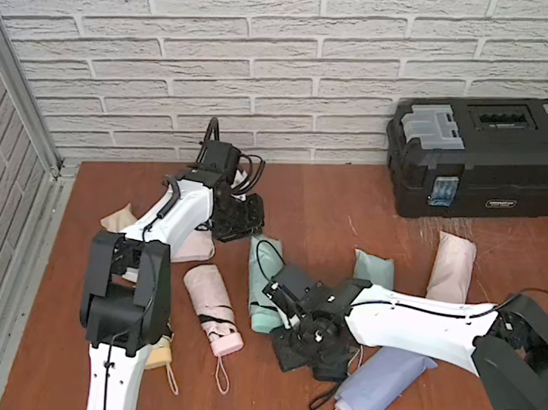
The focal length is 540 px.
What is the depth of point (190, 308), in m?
0.982
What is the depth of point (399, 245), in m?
1.094
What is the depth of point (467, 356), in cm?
52.4
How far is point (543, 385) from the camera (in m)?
0.524
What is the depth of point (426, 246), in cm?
109.0
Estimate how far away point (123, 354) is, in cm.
63.4
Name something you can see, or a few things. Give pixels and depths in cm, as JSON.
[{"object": "black folded umbrella", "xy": [319, 402], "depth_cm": 88.4}, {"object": "lilac sleeved umbrella", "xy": [384, 377], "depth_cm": 88.9}]
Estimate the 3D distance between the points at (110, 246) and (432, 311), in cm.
37.3
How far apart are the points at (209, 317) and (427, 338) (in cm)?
47.4
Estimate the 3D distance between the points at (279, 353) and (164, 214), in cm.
28.8
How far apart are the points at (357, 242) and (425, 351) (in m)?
0.529
